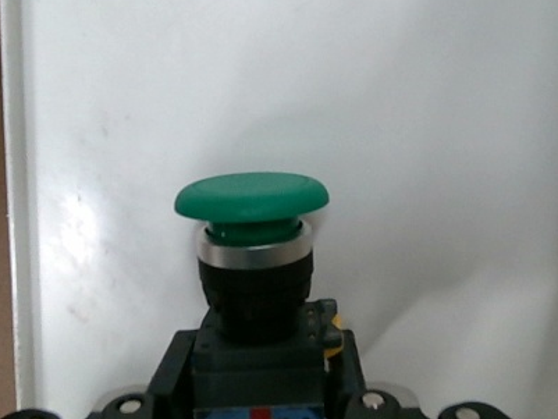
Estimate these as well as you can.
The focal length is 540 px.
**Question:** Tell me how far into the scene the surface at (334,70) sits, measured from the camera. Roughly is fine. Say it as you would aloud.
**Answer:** sixteen centimetres

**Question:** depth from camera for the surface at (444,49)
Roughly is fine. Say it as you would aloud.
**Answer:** fifteen centimetres

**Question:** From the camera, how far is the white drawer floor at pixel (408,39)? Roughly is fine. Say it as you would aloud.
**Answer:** fifteen centimetres

